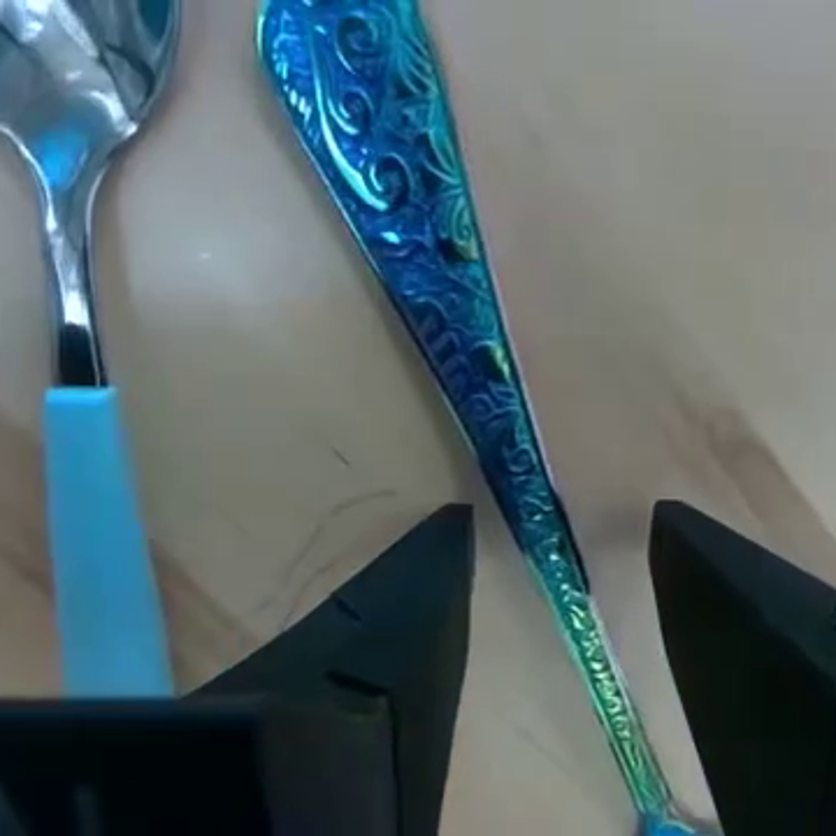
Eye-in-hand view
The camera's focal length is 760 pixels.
Cropping steadily from the right border, which object starts losing pixels first: the iridescent blue-purple embossed spoon @ (442, 328) or the pale teal handle @ (107, 546)?
(a) the iridescent blue-purple embossed spoon
(b) the pale teal handle
-> (a)
Hand placement for shoving the pale teal handle @ (107, 546) toward the gripper: left or right side of it, from the camera's view?
(a) right
(b) left
-> (b)
